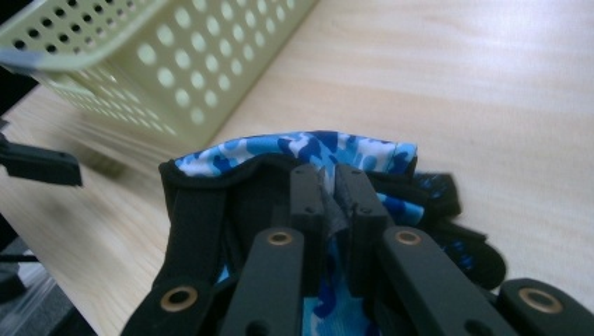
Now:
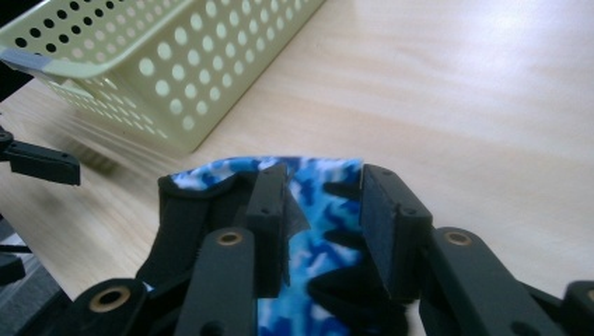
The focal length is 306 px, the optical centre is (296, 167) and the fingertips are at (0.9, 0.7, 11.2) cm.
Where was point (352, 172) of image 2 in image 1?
[402, 161]
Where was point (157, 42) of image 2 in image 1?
[156, 25]
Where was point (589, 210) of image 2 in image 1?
out of view
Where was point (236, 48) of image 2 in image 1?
[244, 30]
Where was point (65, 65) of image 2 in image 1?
[58, 59]
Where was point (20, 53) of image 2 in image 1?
[15, 53]
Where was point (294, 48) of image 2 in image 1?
[308, 28]
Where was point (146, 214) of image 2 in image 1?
[158, 218]
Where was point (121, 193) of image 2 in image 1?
[130, 197]
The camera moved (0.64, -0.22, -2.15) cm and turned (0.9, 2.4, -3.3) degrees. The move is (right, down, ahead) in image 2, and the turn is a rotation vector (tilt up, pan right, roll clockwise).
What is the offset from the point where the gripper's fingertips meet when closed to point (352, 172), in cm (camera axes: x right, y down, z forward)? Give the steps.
In image 1: (402, 161)
Lens distortion: small
With the camera's turn undone = (402, 161) rotated by (-0.9, -2.4, 3.3) degrees = (388, 172)
Shift in x = 388 - 352 = 36 px
Pixels from centre = 388 - 296 = 92 px
Depth = (focal length * move right - pixels from centre * move ahead) / shift = (306 * 0.64 - 92 * (-2.15)) / 36 = (195.84 - (-197.8)) / 36 = 393.64 / 36 = 10.9 cm
Right of the camera = (x - centre x) * depth / focal length = (352 - 296) * 10.9 / 306 = 2.0 cm
Down from the camera = (y - centre y) * depth / focal length = (172 - 167) * 10.9 / 306 = 0.2 cm
From the fingertips = (right, down, depth) - fingertips = (2.0, 0.2, 10.9) - (0.9, 0.7, 11.2) = (1.1, -0.5, -0.3) cm
Between the fingers? yes
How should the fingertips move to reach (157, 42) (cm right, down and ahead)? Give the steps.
In image 1: (156, 25)
Lens distortion: small
With the camera's turn undone = (156, 25) rotated by (-0.9, -2.4, 3.3) degrees = (150, 20)
Shift in y = 20 - 42 = -22 px
Pixels from centre = 20 - 167 = -147 px
Depth = (focal length * move down - pixels from centre * move ahead) / shift = (306 * (-0.22) - (-147) * (-2.15)) / (-22) = (-67.32 - 316.05) / (-22) = -383.37 / (-22) = 17.4 cm
Right of the camera = (x - centre x) * depth / focal length = (157 - 296) * 17.4 / 306 = -7.9 cm
Down from the camera = (y - centre y) * depth / focal length = (42 - 167) * 17.4 / 306 = -7.1 cm
From the fingertips = (right, down, depth) - fingertips = (-7.9, -7.1, 17.4) - (0.9, 0.7, 11.2) = (-8.8, -7.8, 6.2) cm
Between the fingers? no
